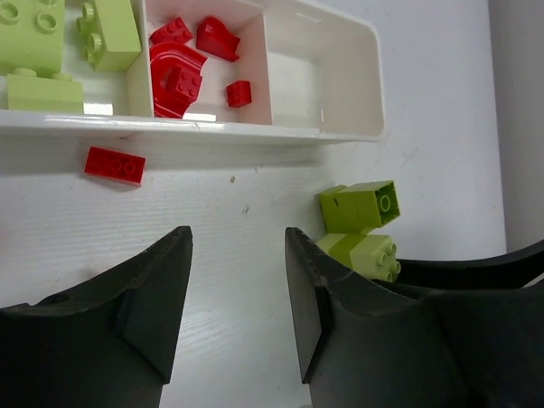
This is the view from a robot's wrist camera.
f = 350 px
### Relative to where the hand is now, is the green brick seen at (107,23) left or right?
Left

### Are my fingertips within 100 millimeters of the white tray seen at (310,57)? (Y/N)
N

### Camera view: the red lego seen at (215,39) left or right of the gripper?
Left

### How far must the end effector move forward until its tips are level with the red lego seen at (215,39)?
Around 155 millimeters

